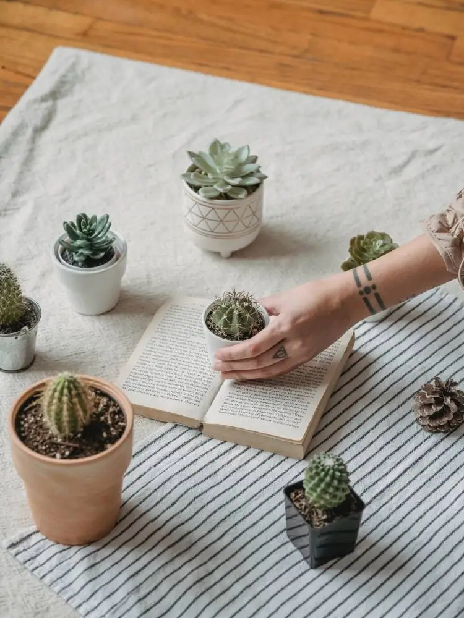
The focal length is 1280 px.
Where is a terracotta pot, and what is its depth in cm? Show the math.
Pixel: (73, 480)
Edge pixels: (70, 544), (80, 376)
Apparent span = sqrt((80 - 70)**2 + (544 - 376)**2) = 168 px
Physical span ~ 14.9 cm
Depth = focal length * physical span / apparent span = 1280 * 14.9 / 168 = 113.5 cm
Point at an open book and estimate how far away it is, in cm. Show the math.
Pixel: (226, 402)
Edge pixels: (130, 359), (321, 413)
Apparent span = sqrt((321 - 130)**2 + (413 - 359)**2) = 198 px
Physical span ~ 20.2 cm
Depth = focal length * physical span / apparent span = 1280 * 20.2 / 198 = 130.6 cm
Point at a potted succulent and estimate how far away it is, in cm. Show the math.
Pixel: (72, 454)
Edge pixels: (68, 374), (76, 544)
Apparent span = sqrt((76 - 68)**2 + (544 - 374)**2) = 170 px
Physical span ~ 15.0 cm
Depth = focal length * physical span / apparent span = 1280 * 15.0 / 170 = 112.9 cm
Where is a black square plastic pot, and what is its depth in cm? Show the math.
Pixel: (322, 536)
Edge pixels: (286, 521), (356, 542)
Apparent span = sqrt((356 - 286)**2 + (542 - 521)**2) = 73 px
Physical span ~ 6.5 cm
Depth = focal length * physical span / apparent span = 1280 * 6.5 / 73 = 114.0 cm
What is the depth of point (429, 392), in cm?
128.9
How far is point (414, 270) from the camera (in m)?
1.29
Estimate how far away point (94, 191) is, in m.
1.59
